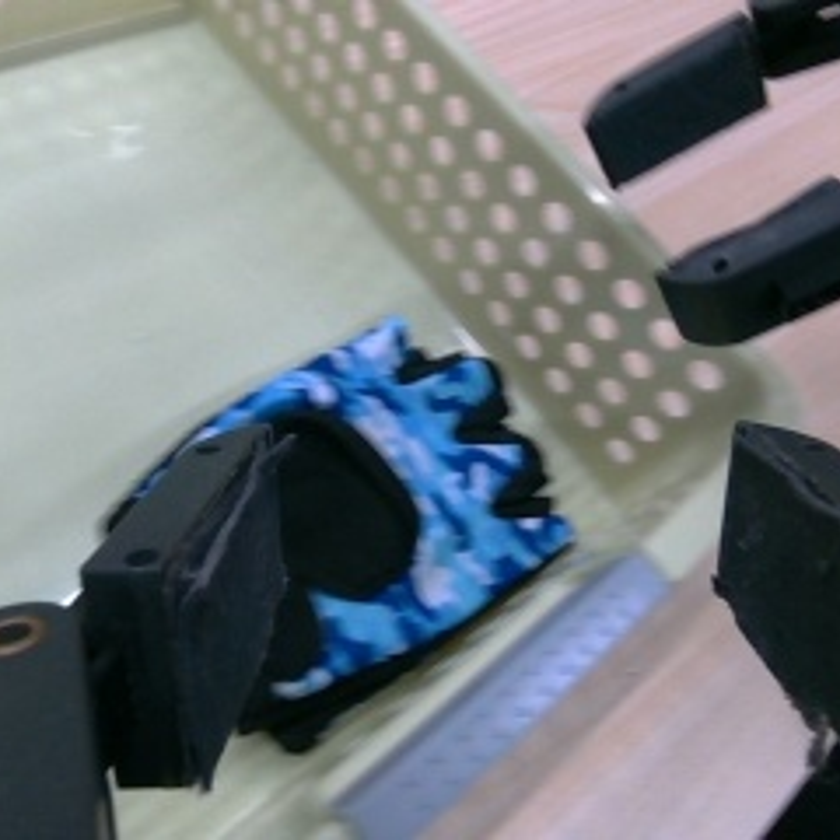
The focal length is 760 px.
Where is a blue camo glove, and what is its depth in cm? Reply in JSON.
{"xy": [421, 526], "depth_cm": 21.2}
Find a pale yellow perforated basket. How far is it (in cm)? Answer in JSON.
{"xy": [64, 204], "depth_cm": 25.5}
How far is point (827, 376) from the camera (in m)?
0.31
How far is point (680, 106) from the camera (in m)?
0.17
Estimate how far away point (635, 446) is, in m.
0.23
